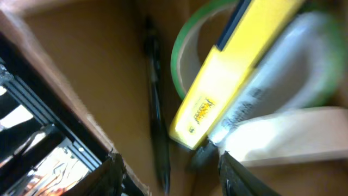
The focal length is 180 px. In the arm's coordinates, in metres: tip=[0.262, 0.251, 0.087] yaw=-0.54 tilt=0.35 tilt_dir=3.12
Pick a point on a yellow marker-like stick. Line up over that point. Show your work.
Yellow marker-like stick: pixel (218, 86)
Where the gripper would land: (187, 121)
Gap right in the image ≈ 0.016 m
Gap up in the image ≈ 0.030 m
Image right, in the arm's axes = (cos(yaw), sin(yaw)) = (cos(-0.54), sin(-0.54)) = (0.858, -0.514)
Image up, in the arm's axes = (-sin(yaw), cos(yaw)) = (0.514, 0.858)
Move = gap right × image right + gap up × image up = 0.016 × (0.858, -0.514) + 0.030 × (0.514, 0.858) = (0.029, 0.018) m
Goal = tip + move = (0.262, 0.251) + (0.029, 0.018) = (0.291, 0.269) m
Length of the move = √(0.029² + 0.018²) = 0.034 m
Lined up before the move (within 0.02 m)? 0.034 ≥ 0.02, so no
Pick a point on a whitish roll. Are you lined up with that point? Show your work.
Whitish roll: pixel (287, 133)
Where the gripper would land: (187, 121)
Gap right in the image ≈ 0.059 m
Gap up in the image ≈ 0.009 m (measured in the arm's xy plane; from this camera angle, the point appears below the landing spot)
Image right, in the arm's axes = (cos(yaw), sin(yaw)) = (cos(-0.54), sin(-0.54)) = (0.858, -0.514)
Image up, in the arm's axes = (-sin(yaw), cos(yaw)) = (0.514, 0.858)
Move = gap right × image right + gap up × image up = 0.059 × (0.858, -0.514) + 0.009 × (0.514, 0.858) = (0.055, -0.023) m
Goal = tip + move = (0.262, 0.251) + (0.055, -0.023) = (0.317, 0.228) m
Length of the move = √(0.055² + (-0.023)²) = 0.060 m
Lined up (within 0.02 m)? 0.060 ≥ 0.02, so no
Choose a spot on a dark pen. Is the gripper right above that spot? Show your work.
Dark pen: pixel (154, 103)
Where the gripper would land: (187, 121)
Gap right in the image ≈ -0.030 m
Gap up in the image ≈ -0.001 m
Image right, in the arm's axes = (cos(yaw), sin(yaw)) = (cos(-0.54), sin(-0.54)) = (0.858, -0.514)
Image up, in the arm's axes = (-sin(yaw), cos(yaw)) = (0.514, 0.858)
Move = gap right × image right + gap up × image up = -0.030 × (0.858, -0.514) + (-0.001) × (0.514, 0.858) = (-0.026, 0.015) m
Goal = tip + move = (0.262, 0.251) + (-0.026, 0.015) = (0.236, 0.266) m
Length of the move = √((-0.026)² + 0.015²) = 0.030 m
Lined up (within 0.02 m)? 0.030 ≥ 0.02, so no
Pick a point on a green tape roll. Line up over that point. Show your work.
Green tape roll: pixel (182, 50)
Where the gripper would land: (187, 121)
Gap right in the image ≈ -0.010 m
Gap up in the image ≈ 0.043 m
Image right, in the arm's axes = (cos(yaw), sin(yaw)) = (cos(-0.54), sin(-0.54)) = (0.858, -0.514)
Image up, in the arm's axes = (-sin(yaw), cos(yaw)) = (0.514, 0.858)
Move = gap right × image right + gap up × image up = -0.010 × (0.858, -0.514) + 0.043 × (0.514, 0.858) = (0.014, 0.042) m
Goal = tip + move = (0.262, 0.251) + (0.014, 0.042) = (0.276, 0.293) m
Length of the move = √(0.014² + 0.042²) = 0.044 m
Lined up before the move (within 0.02 m)? 0.044 ≥ 0.02, so no
